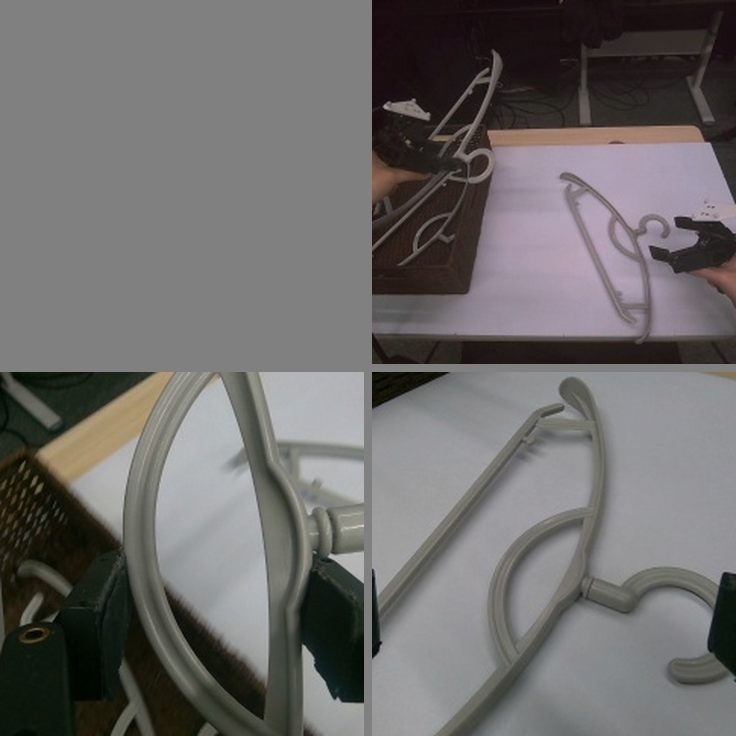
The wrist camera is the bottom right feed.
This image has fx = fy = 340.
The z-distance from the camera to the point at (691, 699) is 169 mm.
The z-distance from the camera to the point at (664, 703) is 167 mm.
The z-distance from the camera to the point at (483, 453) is 303 mm.
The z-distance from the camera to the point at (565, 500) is 259 mm.
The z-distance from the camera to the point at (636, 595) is 201 mm.
